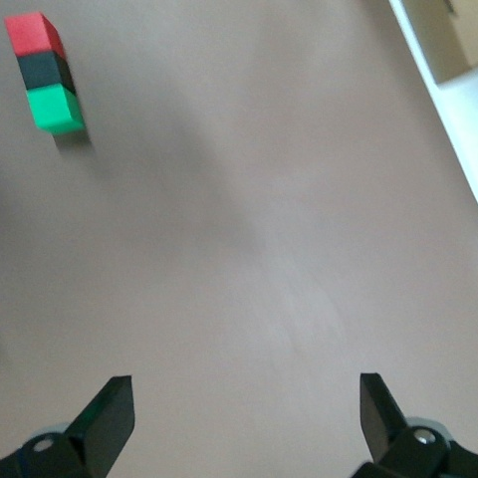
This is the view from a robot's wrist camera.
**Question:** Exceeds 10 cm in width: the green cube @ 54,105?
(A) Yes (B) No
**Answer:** B

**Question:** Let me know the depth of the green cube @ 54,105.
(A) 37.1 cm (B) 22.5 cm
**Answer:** A

